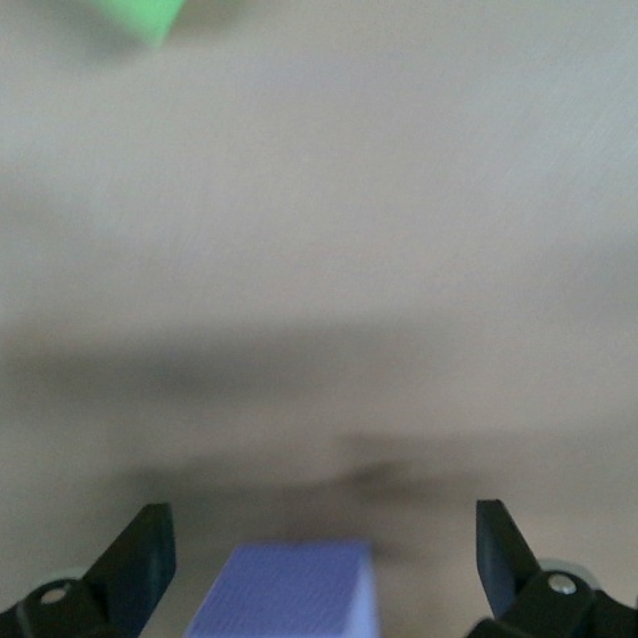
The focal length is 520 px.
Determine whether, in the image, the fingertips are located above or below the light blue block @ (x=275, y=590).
Above
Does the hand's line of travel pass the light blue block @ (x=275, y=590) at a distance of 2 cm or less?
No
